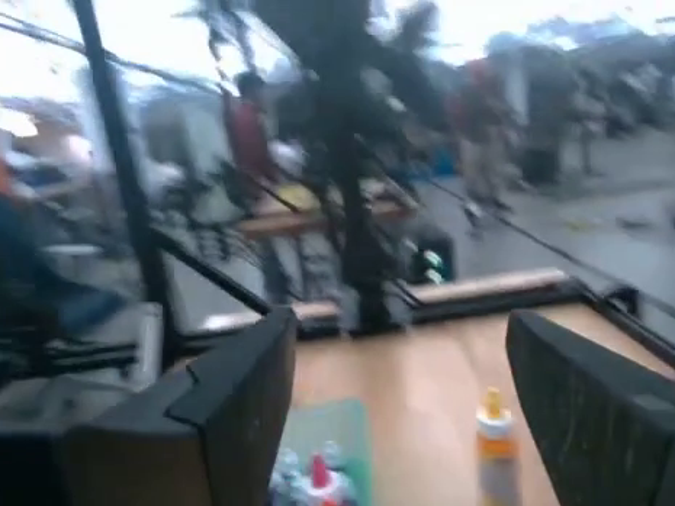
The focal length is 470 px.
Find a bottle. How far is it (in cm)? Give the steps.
Pixel: (497, 444)
Opposite edges: (477, 456), (518, 454)
Span in pixels = √((518 - 477)² + (456 - 454)²) = 41 px
True span ≈ 3.3 cm
Depth = focal length · true span / span in pixels = 470 · 3.3 / 41 = 37.8 cm
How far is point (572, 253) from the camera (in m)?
4.07
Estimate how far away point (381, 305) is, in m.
0.83
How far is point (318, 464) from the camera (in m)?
0.35
